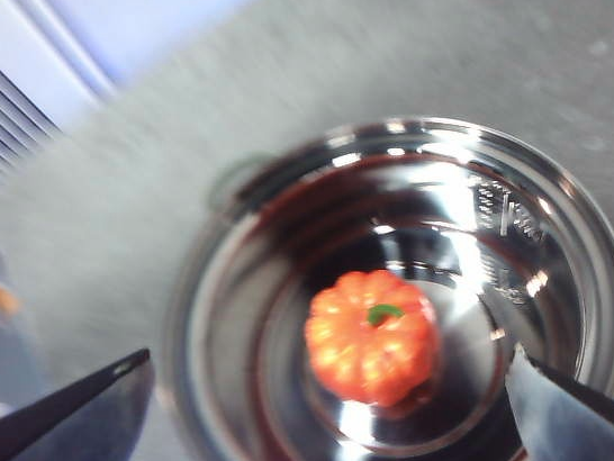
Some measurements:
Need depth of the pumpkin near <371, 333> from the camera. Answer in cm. 28.6 centimetres
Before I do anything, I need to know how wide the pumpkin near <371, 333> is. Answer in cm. 7.9 centimetres
